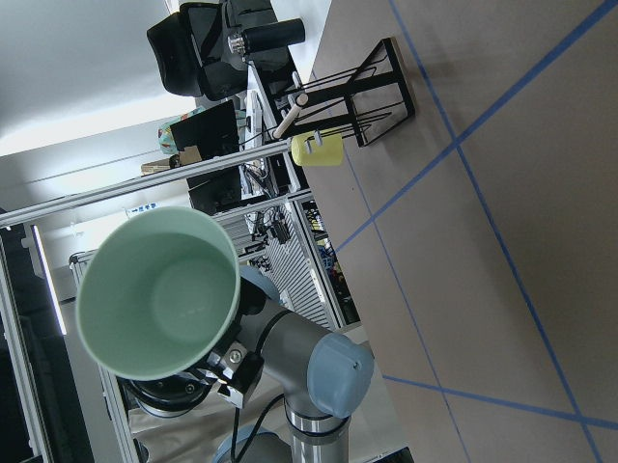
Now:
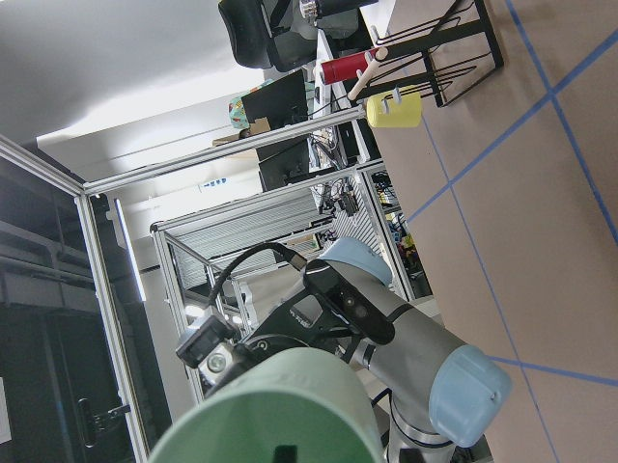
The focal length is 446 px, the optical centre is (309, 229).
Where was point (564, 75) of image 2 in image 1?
[466, 127]
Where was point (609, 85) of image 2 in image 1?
[503, 139]
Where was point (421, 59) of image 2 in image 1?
[343, 102]
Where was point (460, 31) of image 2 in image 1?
[375, 81]
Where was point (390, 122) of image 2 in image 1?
[314, 161]
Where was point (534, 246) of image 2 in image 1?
[448, 279]
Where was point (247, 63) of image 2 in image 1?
[177, 91]
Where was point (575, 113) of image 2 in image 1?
[476, 161]
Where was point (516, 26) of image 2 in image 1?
[424, 80]
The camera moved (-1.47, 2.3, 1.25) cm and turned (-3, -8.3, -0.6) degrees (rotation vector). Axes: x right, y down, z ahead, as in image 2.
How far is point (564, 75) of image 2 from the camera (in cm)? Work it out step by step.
Same point in image 1: (466, 127)
Lens distortion: small
With the camera's turn undone = (466, 127) rotated by (3, 8.3, 0.6) degrees = (547, 97)
Shift in y = 97 − 75 = 22 px
Pixels from centre = 97 − 229 = -132 px
Depth = (focal length × move down − pixels from centre × move ahead) ÷ shift = (446 × 2.3 − (-132) × 1.25) ÷ 22 = (1025.8 − (-165)) ÷ 22 = 1190.8 ÷ 22 = 54.1 cm
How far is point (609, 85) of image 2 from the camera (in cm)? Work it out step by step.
Same point in image 1: (503, 139)
Lens distortion: small
With the camera's turn undone = (503, 139) rotated by (3, 8.3, 0.6) degrees = (590, 109)
Shift in y = 109 − 85 = 24 px
Pixels from centre = 109 − 229 = -120 px
Depth = (focal length × move down − pixels from centre × move ahead) ÷ shift = (446 × 2.3 − (-120) × 1.25) ÷ 24 = (1025.8 − (-150)) ÷ 24 = 1175.8 ÷ 24 = 49.0 cm
